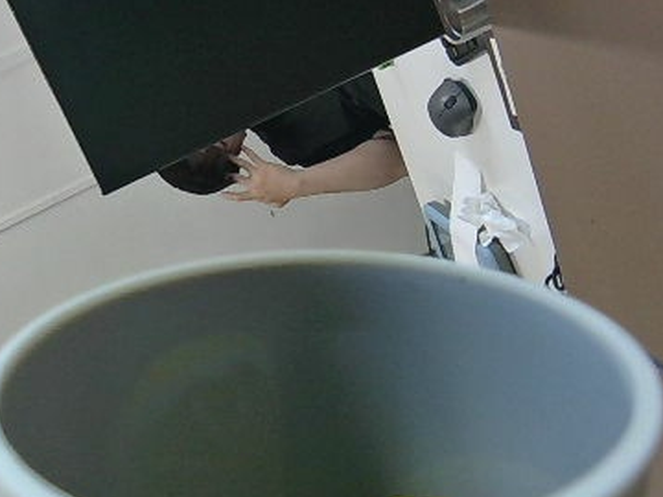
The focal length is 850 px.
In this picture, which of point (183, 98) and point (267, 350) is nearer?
point (267, 350)

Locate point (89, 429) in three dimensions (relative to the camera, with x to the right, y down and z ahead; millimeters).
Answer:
(-35, 26, 119)

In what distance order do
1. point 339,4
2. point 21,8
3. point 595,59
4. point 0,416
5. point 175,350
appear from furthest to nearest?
point 339,4 → point 21,8 → point 595,59 → point 175,350 → point 0,416

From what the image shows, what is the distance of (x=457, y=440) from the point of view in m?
0.143

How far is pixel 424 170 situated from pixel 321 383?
1.312 metres

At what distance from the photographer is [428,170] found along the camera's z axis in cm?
142.9

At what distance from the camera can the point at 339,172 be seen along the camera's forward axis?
1762mm

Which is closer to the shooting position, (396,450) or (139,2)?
(396,450)

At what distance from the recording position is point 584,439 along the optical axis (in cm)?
13.2

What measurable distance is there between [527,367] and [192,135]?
57.6 centimetres

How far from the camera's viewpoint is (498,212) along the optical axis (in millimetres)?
1187

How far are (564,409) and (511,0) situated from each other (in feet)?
1.945

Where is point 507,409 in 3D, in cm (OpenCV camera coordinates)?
(2.8, 2.5, 13.9)

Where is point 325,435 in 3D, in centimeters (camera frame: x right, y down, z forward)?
(-0.1, 3.2, 14.6)

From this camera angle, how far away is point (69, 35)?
66.4 cm

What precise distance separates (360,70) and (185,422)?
60.9 centimetres

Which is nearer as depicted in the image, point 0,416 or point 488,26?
point 0,416

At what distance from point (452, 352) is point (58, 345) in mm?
64

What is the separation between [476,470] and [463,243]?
1.178 metres

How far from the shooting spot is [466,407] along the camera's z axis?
142 mm

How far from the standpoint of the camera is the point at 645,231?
0.659 metres

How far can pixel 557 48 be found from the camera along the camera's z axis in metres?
0.647

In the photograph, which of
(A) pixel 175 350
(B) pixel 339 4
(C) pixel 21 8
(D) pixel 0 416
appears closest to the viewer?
(D) pixel 0 416
